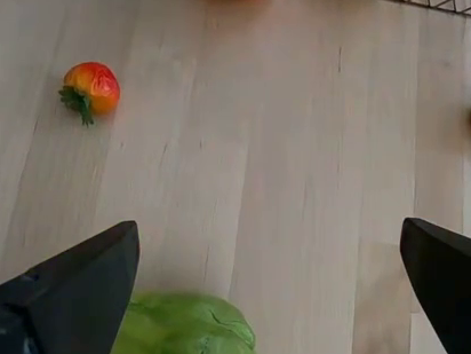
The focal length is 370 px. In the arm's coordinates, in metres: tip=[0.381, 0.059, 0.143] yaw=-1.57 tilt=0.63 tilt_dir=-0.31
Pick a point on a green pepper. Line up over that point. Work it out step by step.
Green pepper: at (184, 337)
Where the gripper would land: (202, 254)
Error right in the picture ~ -0.015 m
Error up in the picture ~ -0.043 m
Picture right, in the arm's axes = (cos(yaw), sin(yaw)) = (cos(-1.57), sin(-1.57)) = (0.001, -1.000)
Picture up, in the arm's axes = (-sin(yaw), cos(yaw)) = (1.000, 0.001)
Move = error right * picture right + error up * picture up = -0.015 * (0.001, -1.000) + (-0.043) * (1.000, 0.001) = (-0.043, 0.015) m
Target = tip + move = (0.381, 0.059) + (-0.043, 0.015) = (0.338, 0.074) m
Distance to move = sqrt((-0.043)**2 + 0.015**2) = 0.046 m
Lined up to begin with (within 0.02 m)? 0.046 >= 0.02, so no
